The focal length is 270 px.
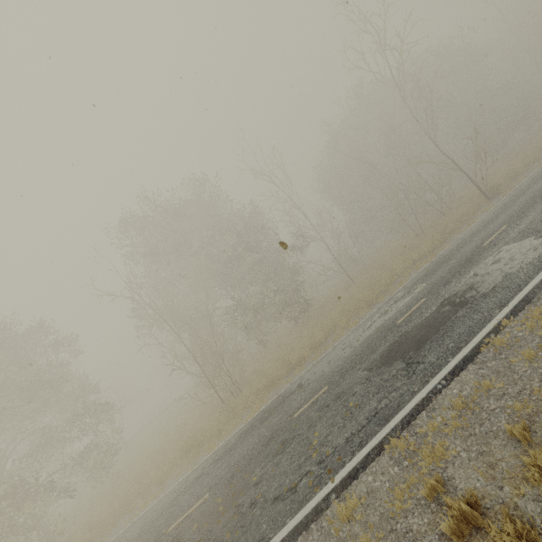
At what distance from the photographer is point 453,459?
4.45m

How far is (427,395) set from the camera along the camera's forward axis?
5.94m

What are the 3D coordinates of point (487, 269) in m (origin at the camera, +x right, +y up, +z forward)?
(7.14, 0.04, 8.95)

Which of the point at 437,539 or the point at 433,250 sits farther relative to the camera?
the point at 433,250

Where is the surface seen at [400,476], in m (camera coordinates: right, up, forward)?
(2.31, -3.67, 4.84)

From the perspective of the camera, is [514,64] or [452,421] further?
[514,64]

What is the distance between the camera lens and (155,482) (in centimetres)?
1338

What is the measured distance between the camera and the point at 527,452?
12.5 ft

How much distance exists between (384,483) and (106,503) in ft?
63.1

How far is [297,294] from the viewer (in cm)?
2517

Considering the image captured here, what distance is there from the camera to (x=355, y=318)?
49.6ft

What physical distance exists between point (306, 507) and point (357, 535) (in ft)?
4.29

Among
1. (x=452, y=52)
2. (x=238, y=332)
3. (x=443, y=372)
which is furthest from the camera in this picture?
(x=452, y=52)

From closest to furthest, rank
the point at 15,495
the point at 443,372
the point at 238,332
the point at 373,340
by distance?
the point at 443,372 < the point at 373,340 < the point at 15,495 < the point at 238,332

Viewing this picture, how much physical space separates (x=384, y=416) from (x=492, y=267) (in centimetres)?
636

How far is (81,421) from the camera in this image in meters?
17.6

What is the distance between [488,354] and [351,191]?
28.8 m

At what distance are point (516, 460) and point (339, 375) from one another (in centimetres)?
589

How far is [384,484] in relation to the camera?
16.1 ft

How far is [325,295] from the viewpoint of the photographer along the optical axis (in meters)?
30.6

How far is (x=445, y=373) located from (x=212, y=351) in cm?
1480

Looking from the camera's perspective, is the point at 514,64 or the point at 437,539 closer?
the point at 437,539
